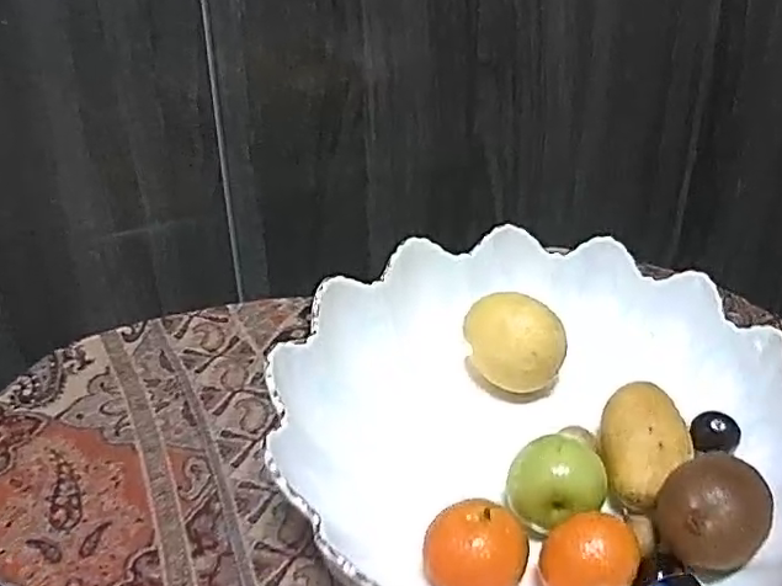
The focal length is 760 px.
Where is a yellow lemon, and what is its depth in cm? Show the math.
Pixel: (515, 342)
Endpoints: (515, 292), (515, 399)
Span in pixels = 399 - 292 = 107 px
Real span ≈ 5.9 cm
Distance from the camera = focal length × real span / span in pixels = 760 × 5.9 / 107 = 41.9 cm
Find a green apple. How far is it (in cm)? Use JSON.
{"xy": [558, 480], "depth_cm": 33.0}
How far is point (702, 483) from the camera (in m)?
0.30
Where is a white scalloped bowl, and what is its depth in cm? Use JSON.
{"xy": [357, 392], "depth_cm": 40.2}
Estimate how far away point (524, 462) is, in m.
0.34
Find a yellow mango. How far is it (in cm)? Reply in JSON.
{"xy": [644, 443], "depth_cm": 35.0}
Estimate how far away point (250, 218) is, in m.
0.57
